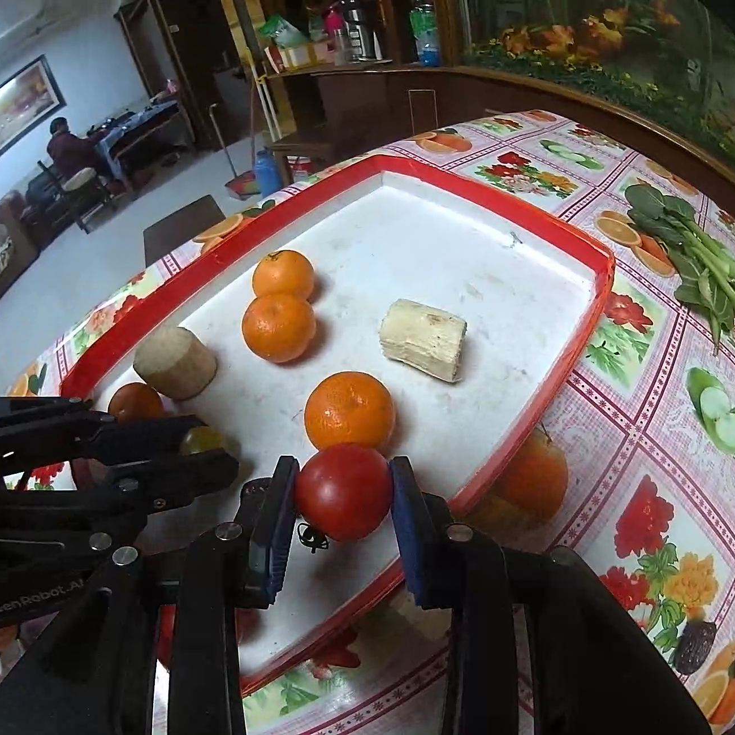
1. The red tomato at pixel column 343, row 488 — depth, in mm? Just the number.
99
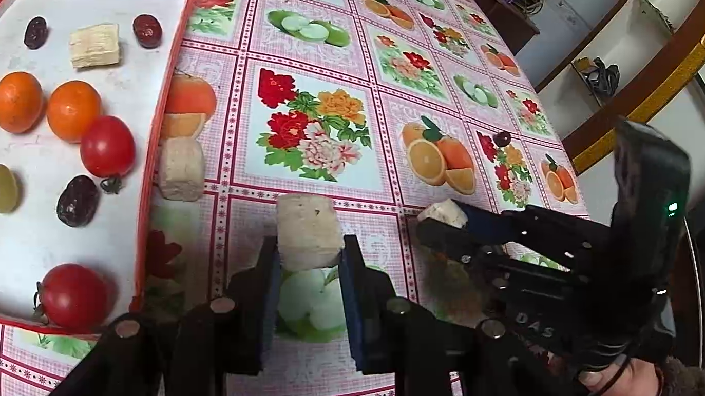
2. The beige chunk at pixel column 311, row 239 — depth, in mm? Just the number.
109
